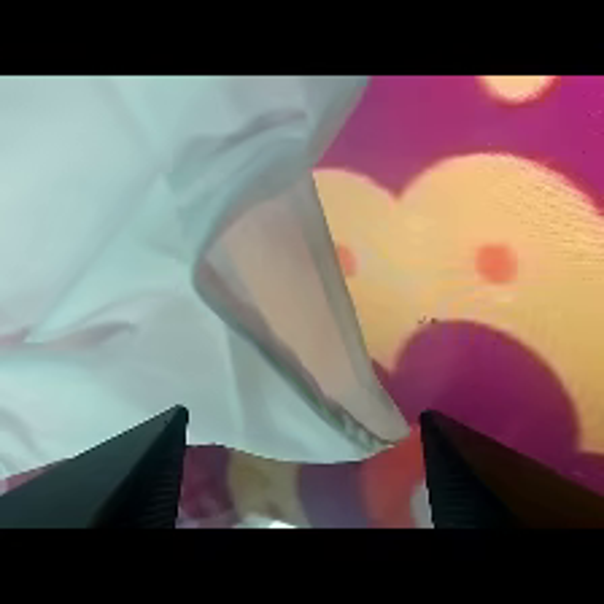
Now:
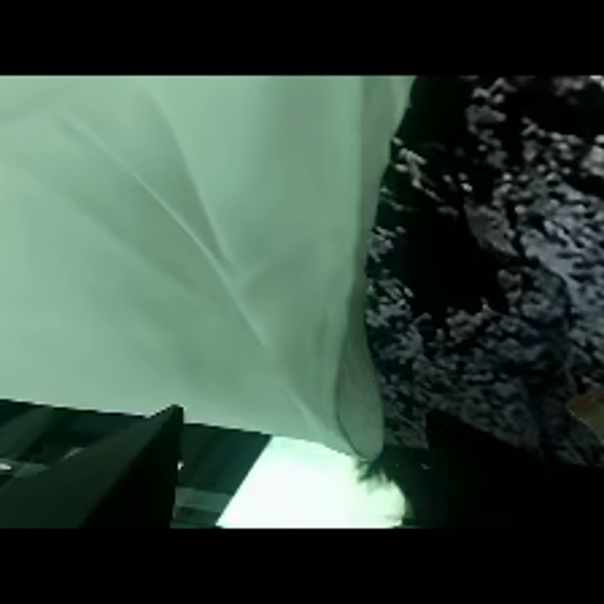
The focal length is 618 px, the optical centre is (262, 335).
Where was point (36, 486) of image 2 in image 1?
on the gripper
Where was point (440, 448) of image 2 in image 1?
on the gripper
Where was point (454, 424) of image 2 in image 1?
on the gripper
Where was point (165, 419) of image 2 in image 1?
on the gripper
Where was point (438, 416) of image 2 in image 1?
on the gripper
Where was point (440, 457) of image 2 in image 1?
on the gripper
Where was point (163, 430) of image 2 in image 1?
on the gripper
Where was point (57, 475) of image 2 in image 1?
on the gripper
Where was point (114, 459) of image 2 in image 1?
on the gripper
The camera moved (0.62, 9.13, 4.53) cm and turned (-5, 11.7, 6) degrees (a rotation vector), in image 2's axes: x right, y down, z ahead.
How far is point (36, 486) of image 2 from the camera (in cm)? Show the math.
Same point in image 1: it moves with the camera, so can't triangulate
Estimated depth ≈ 11.3 cm
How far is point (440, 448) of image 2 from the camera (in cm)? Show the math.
Same point in image 1: it moves with the camera, so can't triangulate
Estimated depth ≈ 15.4 cm
